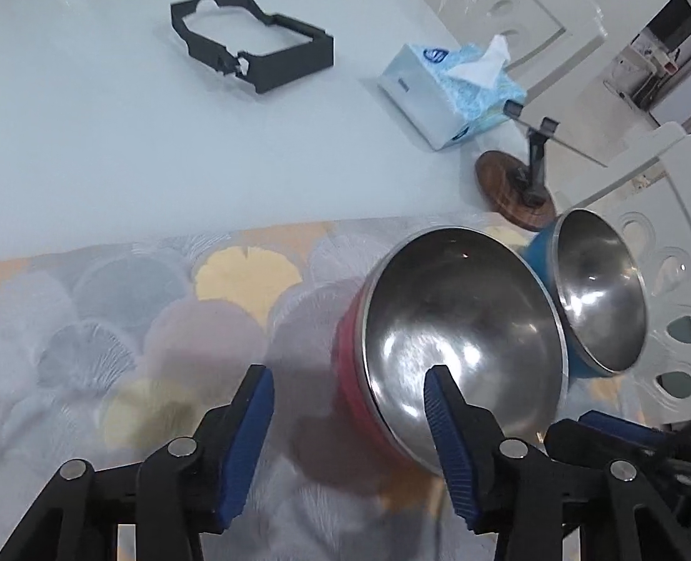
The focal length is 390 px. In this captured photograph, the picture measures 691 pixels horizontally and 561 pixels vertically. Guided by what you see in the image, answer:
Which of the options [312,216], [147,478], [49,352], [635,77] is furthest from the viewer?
[635,77]

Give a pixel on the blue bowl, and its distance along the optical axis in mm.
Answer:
(598, 297), 242 mm

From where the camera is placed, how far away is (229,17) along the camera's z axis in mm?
299

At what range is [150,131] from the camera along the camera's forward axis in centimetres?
22.6

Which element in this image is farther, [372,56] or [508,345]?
[372,56]

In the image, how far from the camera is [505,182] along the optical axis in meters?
0.307

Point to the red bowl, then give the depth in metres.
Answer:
[452, 334], 0.193 metres

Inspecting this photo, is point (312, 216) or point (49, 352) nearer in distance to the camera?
point (49, 352)

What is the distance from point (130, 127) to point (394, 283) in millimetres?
208

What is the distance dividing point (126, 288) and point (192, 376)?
56 millimetres

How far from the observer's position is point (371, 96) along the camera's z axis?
1.028 feet

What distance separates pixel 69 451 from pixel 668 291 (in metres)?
0.512

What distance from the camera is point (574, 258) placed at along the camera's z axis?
23.5cm

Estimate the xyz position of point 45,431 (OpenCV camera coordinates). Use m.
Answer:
(-0.144, 0.073, 0.132)

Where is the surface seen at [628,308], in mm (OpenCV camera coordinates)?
(213, 22, 232)

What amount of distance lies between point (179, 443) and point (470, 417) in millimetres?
71

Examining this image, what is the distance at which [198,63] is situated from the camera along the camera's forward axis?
0.869ft

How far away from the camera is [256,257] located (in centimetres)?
20.2

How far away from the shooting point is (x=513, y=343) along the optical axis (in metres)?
0.188
